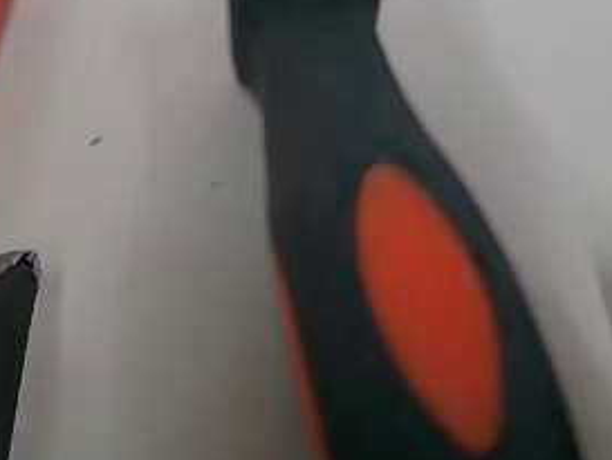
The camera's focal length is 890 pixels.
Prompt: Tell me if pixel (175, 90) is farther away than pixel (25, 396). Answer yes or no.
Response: Yes

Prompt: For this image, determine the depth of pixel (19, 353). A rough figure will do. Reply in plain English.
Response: Close to 10 centimetres.

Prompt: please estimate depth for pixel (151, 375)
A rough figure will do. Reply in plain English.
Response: About 10 centimetres from the camera.

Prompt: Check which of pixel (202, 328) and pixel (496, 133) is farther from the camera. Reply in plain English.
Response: I'd go with pixel (496, 133).

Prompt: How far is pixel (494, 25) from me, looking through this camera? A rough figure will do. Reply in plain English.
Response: Somewhere near 14 centimetres.

